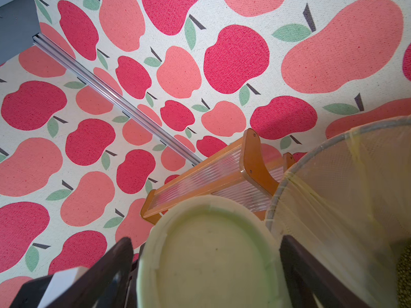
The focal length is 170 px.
| L/R offset from the gripper to the bin at x=330, y=144 | right by 167mm |
| the bin at x=330, y=144 along-axis distance ahead of gripper | 147mm |
